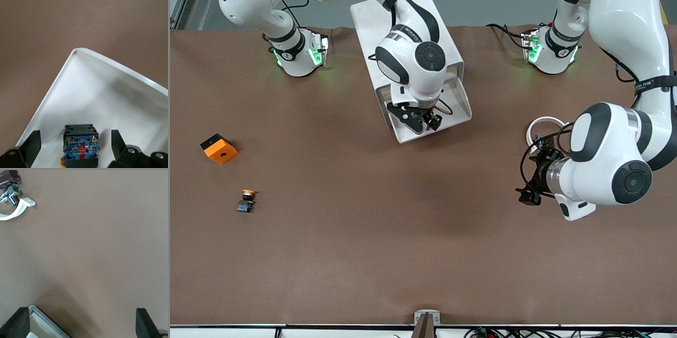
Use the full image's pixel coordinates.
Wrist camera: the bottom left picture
(1) Should the end effector go left or right so it's aligned with the brown cylinder @ [4, 177]? Reply in plain English.
Solution: I'm going with left.
(2) Give me the fingertip distance to the metal fitting @ [10, 195]. Reply in plain English.
Solution: Close to 35.6 cm.
(3) Is it an upward or downward move in the gripper's image to point at the brown cylinder @ [4, 177]? Reply in plain English.
Solution: Looks like up.
(4) Looking down the gripper's axis, how far ahead of the tips is the brown cylinder @ [4, 177]? Reply in plain English.
Solution: Close to 23.6 cm.
